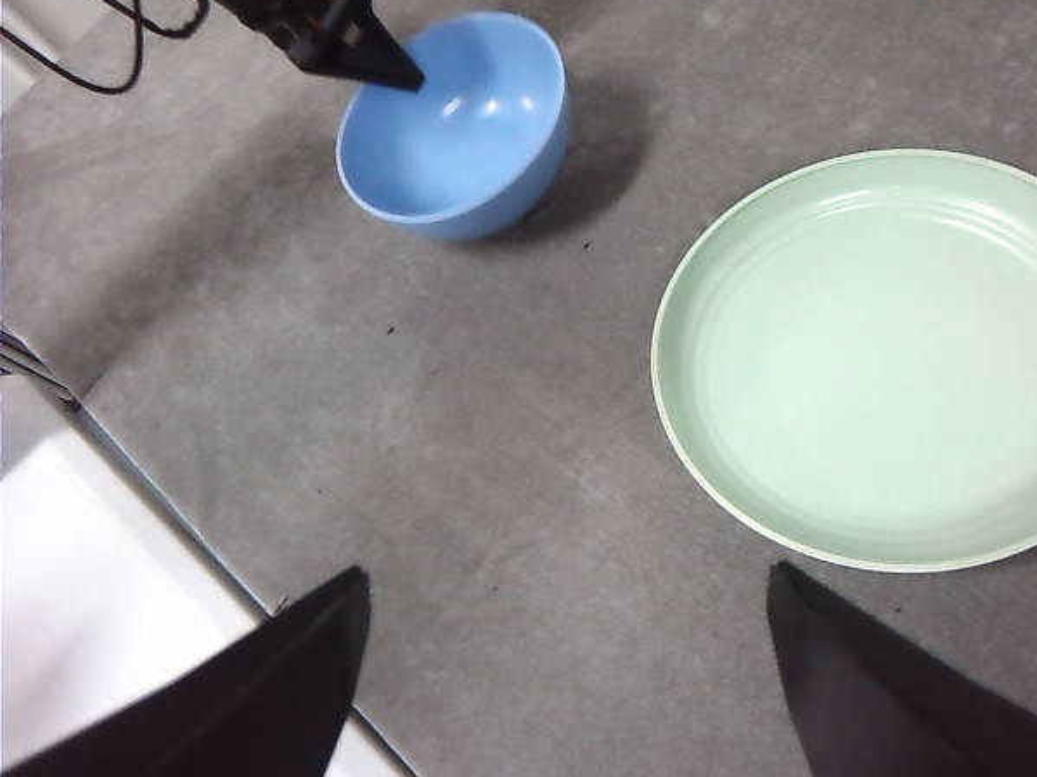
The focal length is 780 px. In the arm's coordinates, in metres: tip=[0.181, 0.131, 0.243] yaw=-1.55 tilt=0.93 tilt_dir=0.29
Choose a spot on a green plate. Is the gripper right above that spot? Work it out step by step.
Green plate: at (878, 352)
Spot straight below the gripper: (750, 742)
Error right in the picture ≈ 0.075 m
Error up in the picture ≈ 0.159 m
Picture right, in the arm's axes = (cos(yaw), sin(yaw)) = (cos(-1.55), sin(-1.55)) = (0.021, -1.000)
Picture up, in the arm's axes = (-sin(yaw), cos(yaw)) = (1.000, 0.021)
Move = error right × picture right + error up × picture up = 0.075 × (0.021, -1.000) + 0.159 × (1.000, 0.021) = (0.161, -0.072) m
Target = tip + move = (0.181, 0.131) + (0.161, -0.072) = (0.342, 0.059) m
Length of the move = √(0.161² + (-0.072)²) = 0.176 m
Lined up (within 0.02 m)? 0.176 ≥ 0.02, so no
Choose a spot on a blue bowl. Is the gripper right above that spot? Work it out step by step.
Blue bowl: at (447, 161)
Spot straight below the gripper: (750, 742)
Error right in the picture ≈ -0.141 m
Error up in the picture ≈ 0.322 m
Picture right, in the arm's axes = (cos(yaw), sin(yaw)) = (cos(-1.55), sin(-1.55)) = (0.021, -1.000)
Picture up, in the arm's axes = (-sin(yaw), cos(yaw)) = (1.000, 0.021)
Move = error right × picture right + error up × picture up = -0.141 × (0.021, -1.000) + 0.322 × (1.000, 0.021) = (0.319, 0.148) m
Target = tip + move = (0.181, 0.131) + (0.319, 0.148) = (0.500, 0.279) m
Length of the move = √(0.319² + 0.148²) = 0.352 m
Lined up (within 0.02 m)? 0.352 ≥ 0.02, so no
